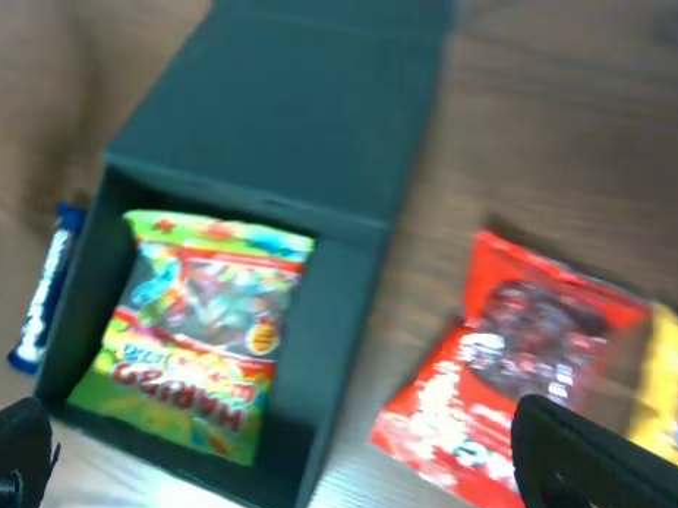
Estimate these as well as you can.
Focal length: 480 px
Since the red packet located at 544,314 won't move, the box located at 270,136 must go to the right in the image to meet it.
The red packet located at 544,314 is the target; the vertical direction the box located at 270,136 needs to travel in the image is down.
